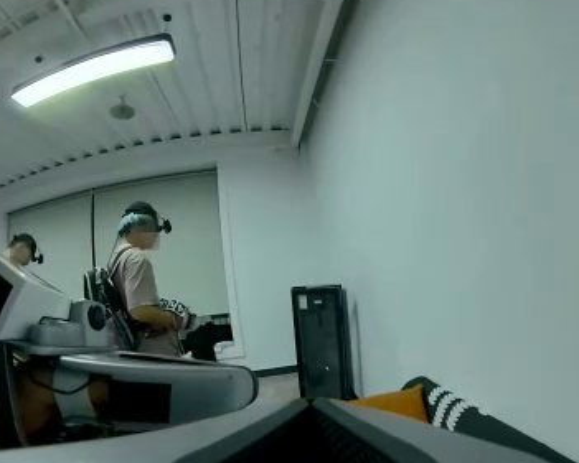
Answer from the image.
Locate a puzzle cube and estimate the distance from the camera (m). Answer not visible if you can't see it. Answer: not visible
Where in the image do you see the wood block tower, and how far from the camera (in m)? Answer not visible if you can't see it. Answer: not visible
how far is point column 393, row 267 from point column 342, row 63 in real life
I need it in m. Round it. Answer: 1.5 metres
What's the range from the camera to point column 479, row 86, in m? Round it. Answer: 0.6 metres
